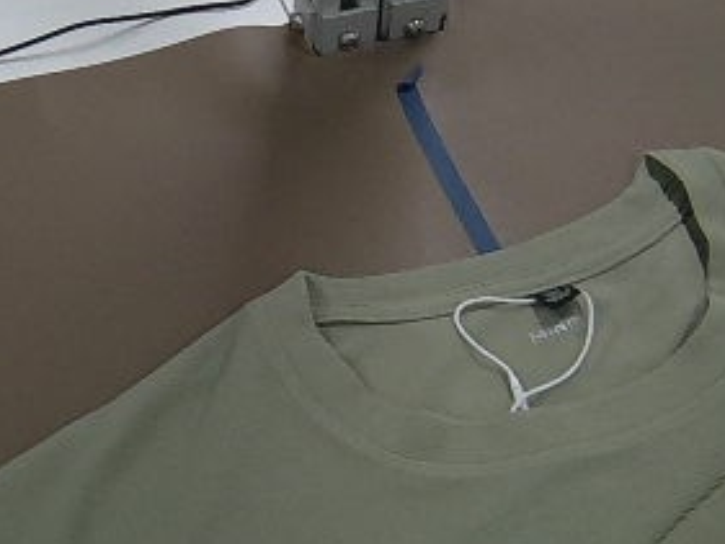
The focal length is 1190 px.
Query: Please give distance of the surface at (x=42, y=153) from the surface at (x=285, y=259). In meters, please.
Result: About 0.12 meters, straight-line.
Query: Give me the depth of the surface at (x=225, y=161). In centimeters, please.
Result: Approximately 52 centimeters.
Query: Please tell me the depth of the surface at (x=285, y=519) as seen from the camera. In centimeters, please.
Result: 41 centimeters, roughly.
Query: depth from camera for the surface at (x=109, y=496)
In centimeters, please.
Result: The surface at (x=109, y=496) sits about 41 centimeters away.
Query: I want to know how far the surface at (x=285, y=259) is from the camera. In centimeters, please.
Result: It's roughly 48 centimeters from the lens.
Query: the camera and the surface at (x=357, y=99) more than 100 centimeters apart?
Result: No
